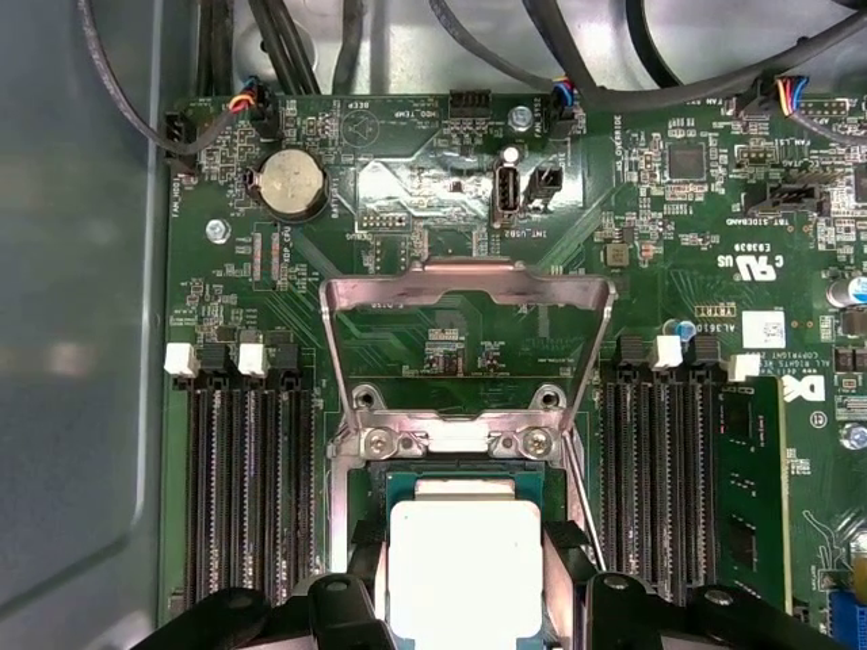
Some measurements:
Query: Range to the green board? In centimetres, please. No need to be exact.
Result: Depth: 17 cm.
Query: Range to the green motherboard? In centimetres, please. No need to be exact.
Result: Depth: 17 cm.
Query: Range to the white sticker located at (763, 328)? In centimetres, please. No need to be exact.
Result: Depth: 16 cm.
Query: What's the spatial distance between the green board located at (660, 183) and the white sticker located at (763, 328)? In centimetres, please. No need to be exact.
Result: It's about 5 cm.
